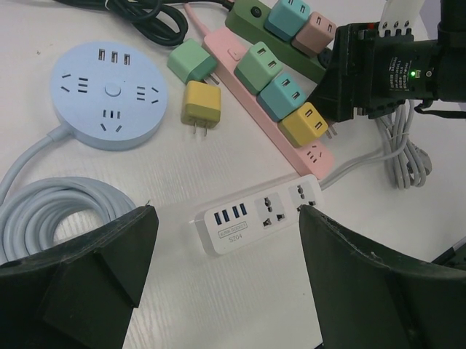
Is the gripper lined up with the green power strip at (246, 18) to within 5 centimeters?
Yes
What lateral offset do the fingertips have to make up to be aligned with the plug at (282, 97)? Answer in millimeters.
Right by 53 millimeters
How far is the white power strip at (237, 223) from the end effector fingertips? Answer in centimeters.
15.6 centimeters
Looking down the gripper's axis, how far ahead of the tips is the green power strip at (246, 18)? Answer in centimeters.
31.6 centimeters
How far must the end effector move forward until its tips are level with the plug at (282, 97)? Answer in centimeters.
18.7 centimeters
